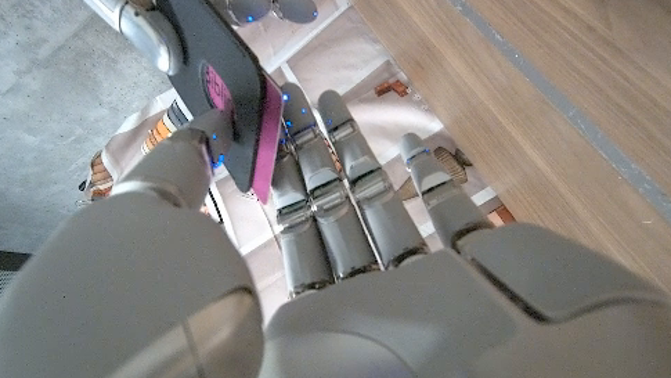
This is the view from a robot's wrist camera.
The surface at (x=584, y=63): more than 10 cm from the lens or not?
Yes.
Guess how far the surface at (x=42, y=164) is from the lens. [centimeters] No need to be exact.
95
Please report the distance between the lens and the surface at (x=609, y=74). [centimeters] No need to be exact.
22
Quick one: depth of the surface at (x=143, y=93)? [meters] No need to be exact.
0.94
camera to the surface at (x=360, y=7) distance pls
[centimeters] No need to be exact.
67
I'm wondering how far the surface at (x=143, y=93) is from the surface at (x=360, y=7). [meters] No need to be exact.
0.72
